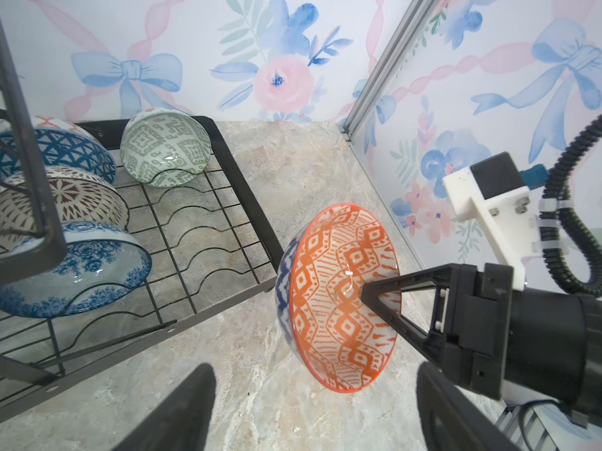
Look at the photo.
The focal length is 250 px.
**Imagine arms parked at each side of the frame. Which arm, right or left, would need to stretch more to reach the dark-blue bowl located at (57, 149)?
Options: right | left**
right

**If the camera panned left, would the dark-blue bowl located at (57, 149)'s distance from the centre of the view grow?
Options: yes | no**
no

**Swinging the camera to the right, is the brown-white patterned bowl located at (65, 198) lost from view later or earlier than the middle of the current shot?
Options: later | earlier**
earlier

